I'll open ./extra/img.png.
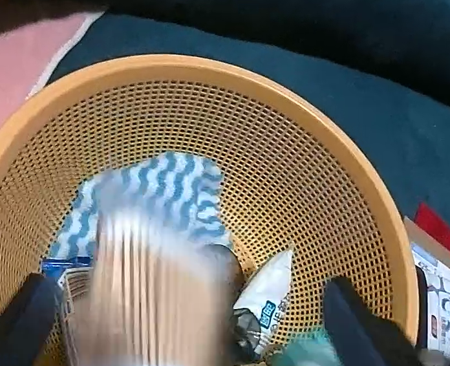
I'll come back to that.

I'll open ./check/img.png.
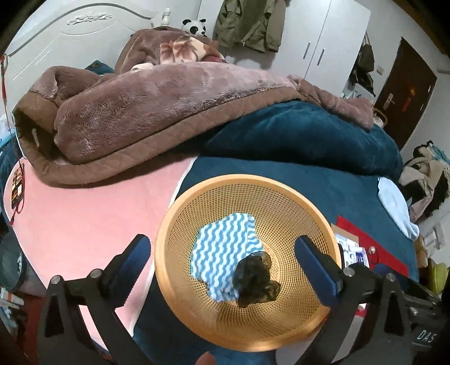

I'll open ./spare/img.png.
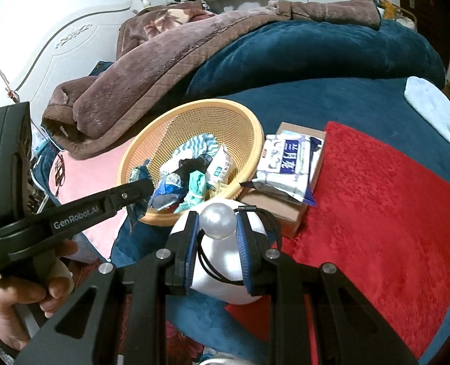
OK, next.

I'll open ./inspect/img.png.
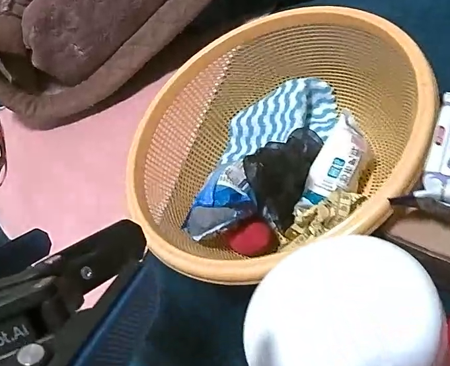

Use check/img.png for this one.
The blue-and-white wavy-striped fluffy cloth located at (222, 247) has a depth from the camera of 11 inches.
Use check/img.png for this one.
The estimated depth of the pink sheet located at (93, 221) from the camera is 11 inches.
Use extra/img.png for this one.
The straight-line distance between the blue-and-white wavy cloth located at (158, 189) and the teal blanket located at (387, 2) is 16 inches.
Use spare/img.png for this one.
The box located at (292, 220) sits 9 inches from the camera.
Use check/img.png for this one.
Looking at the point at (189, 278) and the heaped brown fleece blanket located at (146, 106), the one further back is the heaped brown fleece blanket located at (146, 106).
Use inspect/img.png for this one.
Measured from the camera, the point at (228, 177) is 14 inches away.
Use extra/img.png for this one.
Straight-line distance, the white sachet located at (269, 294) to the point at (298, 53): 14 inches.
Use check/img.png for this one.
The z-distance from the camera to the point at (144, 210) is 13 inches.
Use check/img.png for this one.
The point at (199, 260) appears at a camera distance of 11 inches.
